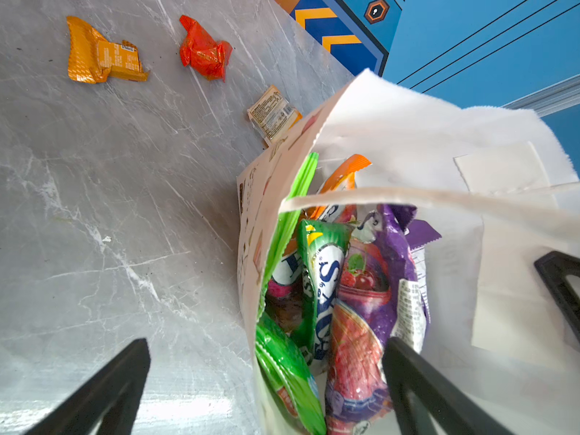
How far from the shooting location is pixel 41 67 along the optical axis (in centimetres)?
23.4

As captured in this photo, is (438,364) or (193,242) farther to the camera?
(193,242)

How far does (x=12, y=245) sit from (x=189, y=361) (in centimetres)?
20.9

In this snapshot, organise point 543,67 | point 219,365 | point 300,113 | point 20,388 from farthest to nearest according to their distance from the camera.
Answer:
point 543,67
point 300,113
point 219,365
point 20,388

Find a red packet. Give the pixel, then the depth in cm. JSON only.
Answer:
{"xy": [205, 51], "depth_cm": 32.6}

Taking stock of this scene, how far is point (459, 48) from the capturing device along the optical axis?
1.891 ft

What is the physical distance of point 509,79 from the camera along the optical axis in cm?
63.6

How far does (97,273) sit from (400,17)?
0.683m

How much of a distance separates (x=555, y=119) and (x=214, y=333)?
2.909ft

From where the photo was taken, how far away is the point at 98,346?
23.2 cm

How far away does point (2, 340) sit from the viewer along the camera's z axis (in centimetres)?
19.1

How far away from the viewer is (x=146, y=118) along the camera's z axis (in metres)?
0.295

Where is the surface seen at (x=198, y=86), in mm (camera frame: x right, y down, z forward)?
(-137, -183, 349)

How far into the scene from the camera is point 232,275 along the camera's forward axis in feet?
1.099

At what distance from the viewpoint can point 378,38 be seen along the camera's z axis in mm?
566

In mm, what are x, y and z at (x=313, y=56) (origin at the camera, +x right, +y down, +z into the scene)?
(49, -333, 540)

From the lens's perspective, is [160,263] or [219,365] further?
[219,365]

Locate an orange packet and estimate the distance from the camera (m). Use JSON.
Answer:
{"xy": [98, 57], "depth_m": 0.258}

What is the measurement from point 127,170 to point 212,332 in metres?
0.214
